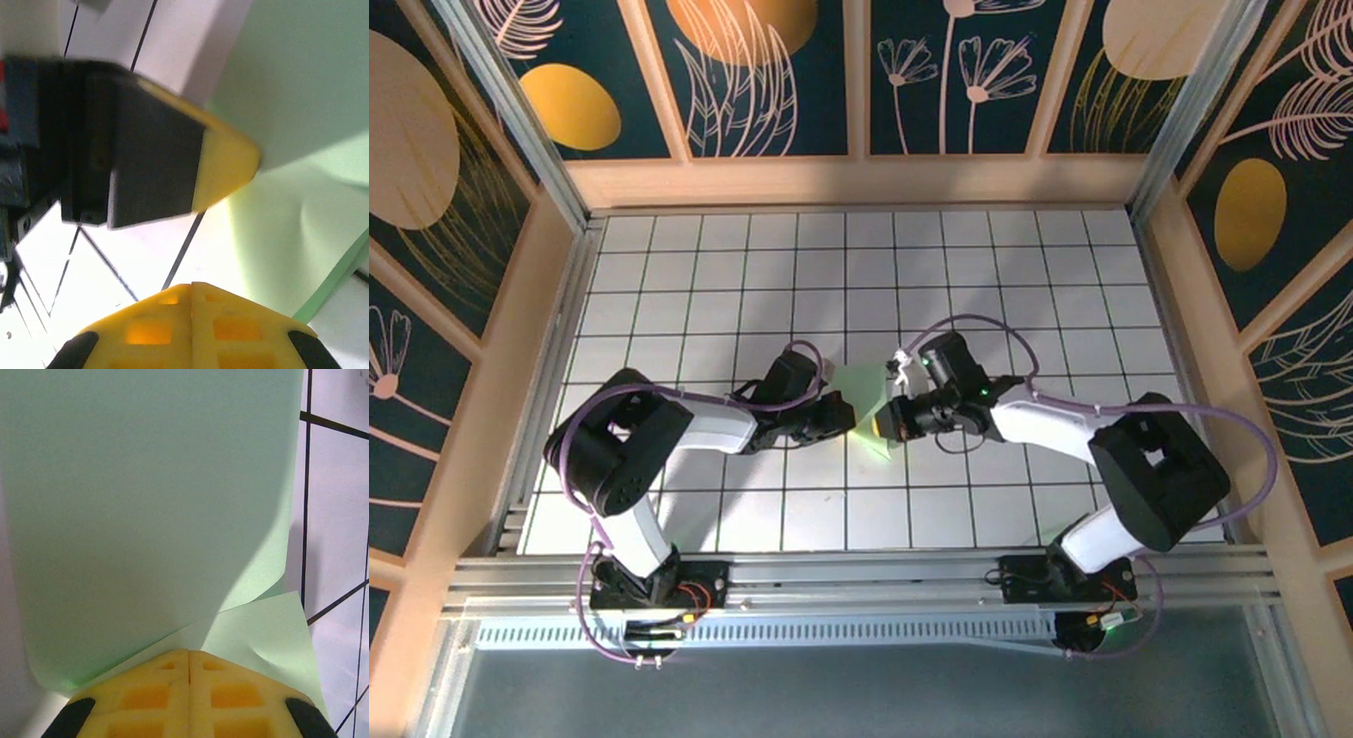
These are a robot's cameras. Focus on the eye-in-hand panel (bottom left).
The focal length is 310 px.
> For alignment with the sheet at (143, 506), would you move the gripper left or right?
Left
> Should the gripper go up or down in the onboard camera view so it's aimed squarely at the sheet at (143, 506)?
Up
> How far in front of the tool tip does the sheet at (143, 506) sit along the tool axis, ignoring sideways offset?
Approx. 0.8 cm
